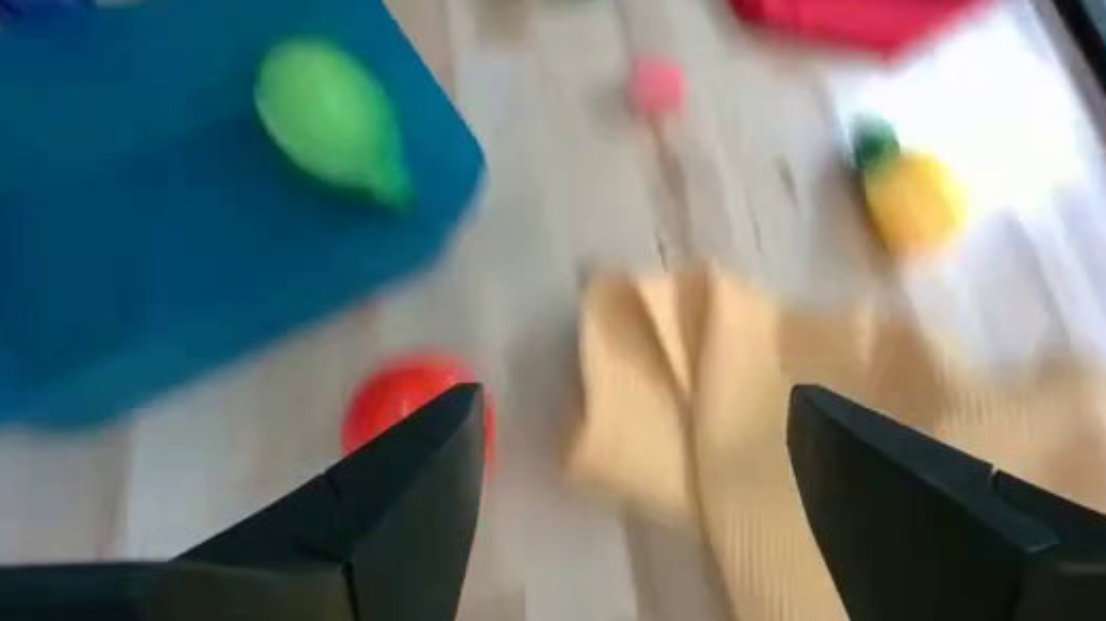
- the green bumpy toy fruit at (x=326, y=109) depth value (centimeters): 27.1
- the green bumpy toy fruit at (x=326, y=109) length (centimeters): 7.8
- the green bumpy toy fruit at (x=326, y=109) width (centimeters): 4.5
